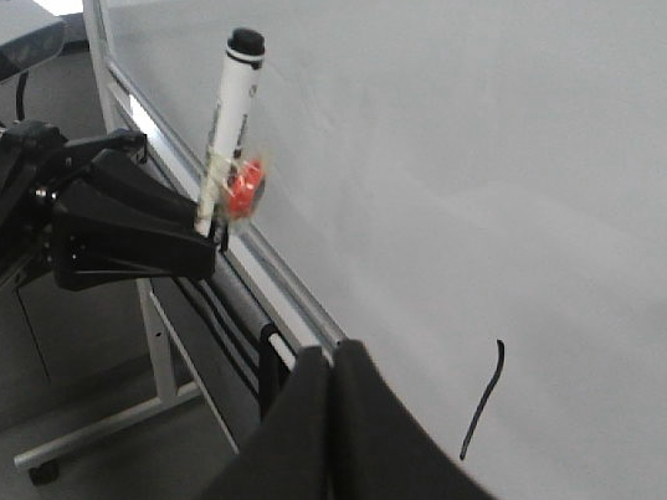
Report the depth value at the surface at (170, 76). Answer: The depth is 56.1 centimetres.
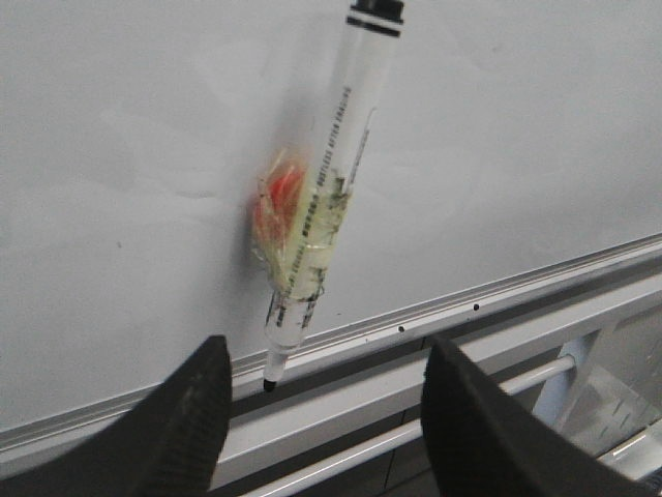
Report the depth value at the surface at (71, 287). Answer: The depth is 14.3 centimetres.
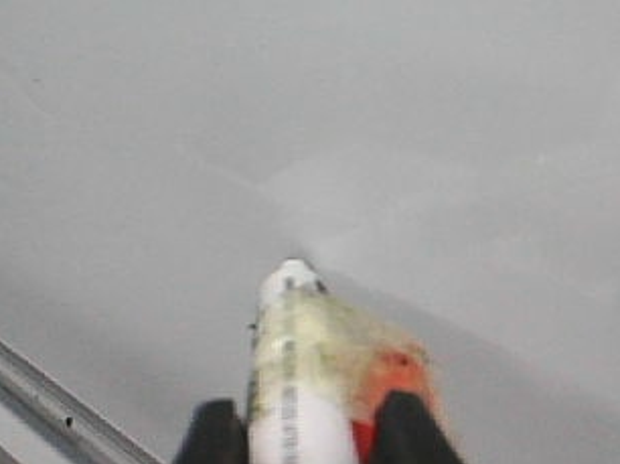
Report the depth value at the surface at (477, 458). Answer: The depth is 21.1 centimetres.
